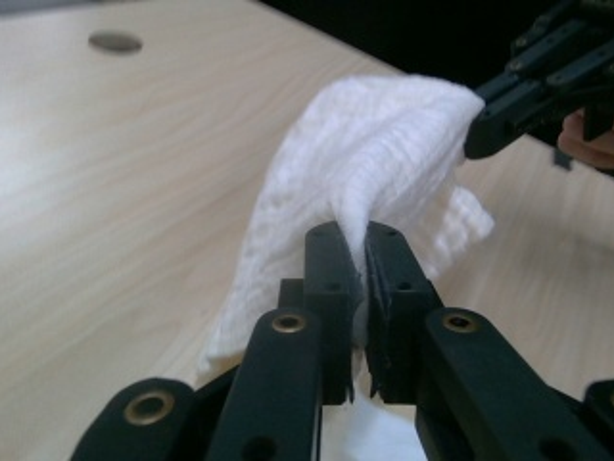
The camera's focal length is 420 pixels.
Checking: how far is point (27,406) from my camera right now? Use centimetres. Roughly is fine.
18 cm
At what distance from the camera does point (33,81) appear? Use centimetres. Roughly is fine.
34 cm
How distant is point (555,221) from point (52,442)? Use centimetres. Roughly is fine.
40 cm
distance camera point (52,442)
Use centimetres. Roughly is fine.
17 cm
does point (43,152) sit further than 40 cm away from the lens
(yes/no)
no
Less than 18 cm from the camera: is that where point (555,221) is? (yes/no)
no
